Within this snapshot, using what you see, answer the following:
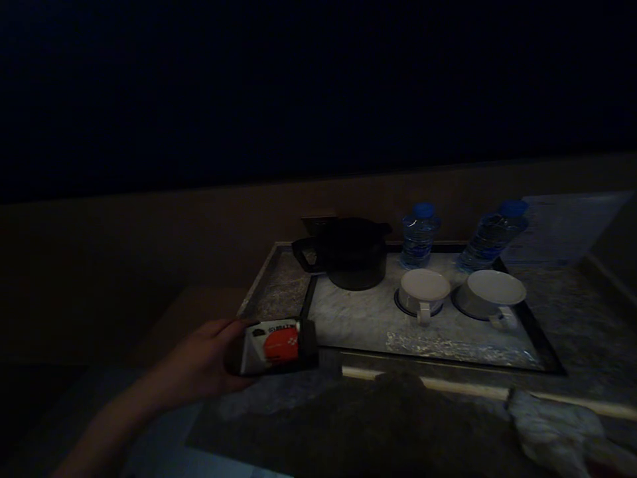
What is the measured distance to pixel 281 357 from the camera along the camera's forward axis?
0.984 ft

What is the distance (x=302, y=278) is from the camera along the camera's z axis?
551 mm

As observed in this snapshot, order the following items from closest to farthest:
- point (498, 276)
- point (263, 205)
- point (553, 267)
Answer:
1. point (498, 276)
2. point (553, 267)
3. point (263, 205)

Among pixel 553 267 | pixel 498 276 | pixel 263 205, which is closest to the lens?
pixel 498 276

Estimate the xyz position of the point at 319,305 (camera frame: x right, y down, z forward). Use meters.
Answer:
(0.003, 0.200, 0.481)

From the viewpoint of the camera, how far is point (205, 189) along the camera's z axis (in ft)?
3.811

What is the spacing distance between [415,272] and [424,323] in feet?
0.361

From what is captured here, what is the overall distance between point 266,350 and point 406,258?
0.346m

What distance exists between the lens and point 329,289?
1.658ft

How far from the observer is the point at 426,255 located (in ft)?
1.415

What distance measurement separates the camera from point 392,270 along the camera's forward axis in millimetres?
505

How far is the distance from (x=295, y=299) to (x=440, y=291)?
314mm

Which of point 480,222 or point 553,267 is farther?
point 553,267

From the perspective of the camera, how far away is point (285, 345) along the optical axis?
0.985 feet

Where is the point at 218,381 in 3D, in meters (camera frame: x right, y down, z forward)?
(-0.110, 0.208, 0.239)

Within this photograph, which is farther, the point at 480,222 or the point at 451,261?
the point at 451,261

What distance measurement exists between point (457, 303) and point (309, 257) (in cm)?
33.1

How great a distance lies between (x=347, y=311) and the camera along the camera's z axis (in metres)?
0.452

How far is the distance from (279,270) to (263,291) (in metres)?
0.082

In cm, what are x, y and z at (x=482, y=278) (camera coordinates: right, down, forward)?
(27.9, 9.0, 34.8)

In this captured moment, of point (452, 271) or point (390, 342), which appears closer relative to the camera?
point (390, 342)

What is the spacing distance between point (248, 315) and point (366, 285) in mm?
295

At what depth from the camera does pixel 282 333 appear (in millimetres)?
303
